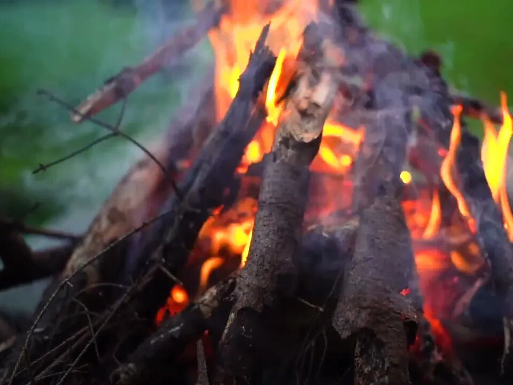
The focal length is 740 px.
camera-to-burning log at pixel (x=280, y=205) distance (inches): 30.1
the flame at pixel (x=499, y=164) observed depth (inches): 39.2
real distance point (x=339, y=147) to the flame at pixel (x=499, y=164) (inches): 8.6
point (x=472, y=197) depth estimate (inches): 36.1
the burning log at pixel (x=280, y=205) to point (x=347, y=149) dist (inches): 9.2
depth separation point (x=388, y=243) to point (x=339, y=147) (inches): 9.2
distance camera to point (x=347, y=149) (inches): 38.3
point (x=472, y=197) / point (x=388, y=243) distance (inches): 8.5
